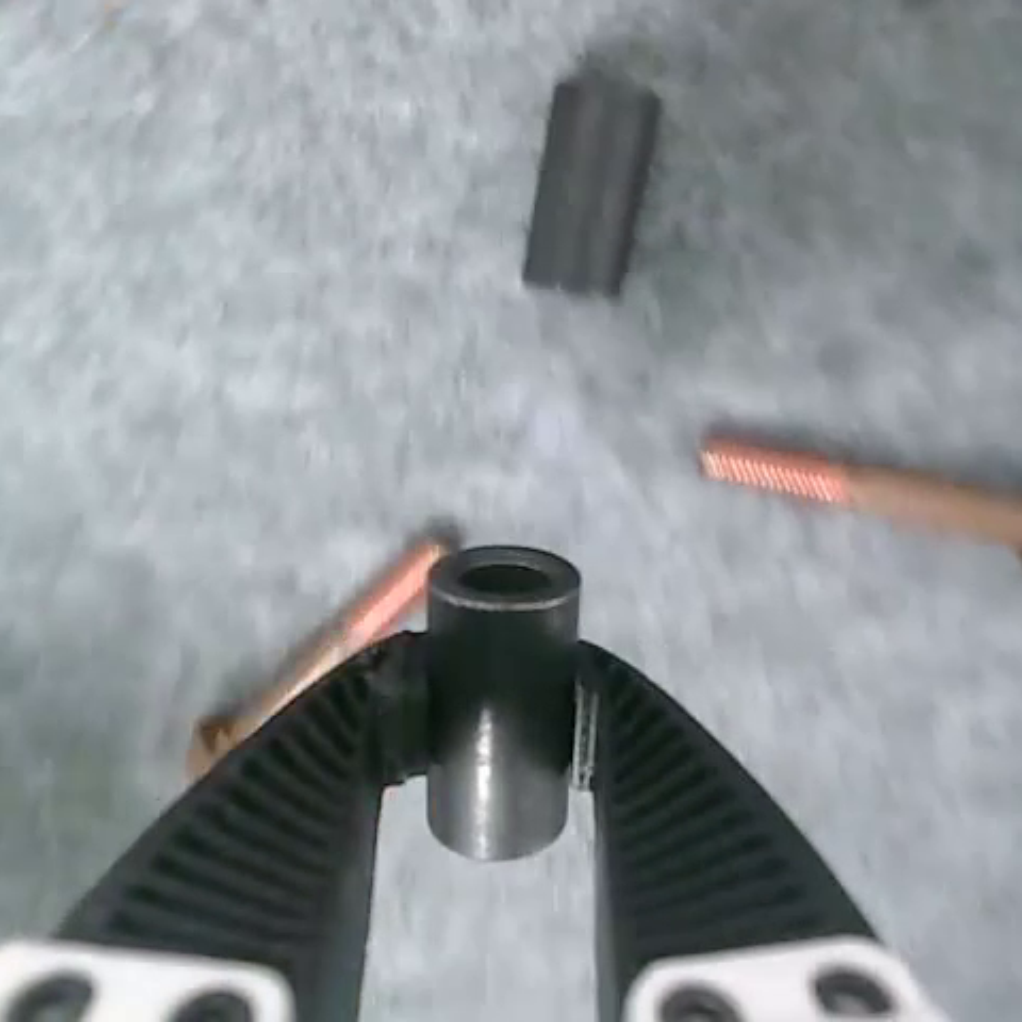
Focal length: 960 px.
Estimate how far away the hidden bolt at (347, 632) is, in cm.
20.9
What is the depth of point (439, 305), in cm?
18.0
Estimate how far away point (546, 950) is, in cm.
22.9
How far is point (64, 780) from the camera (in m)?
0.221
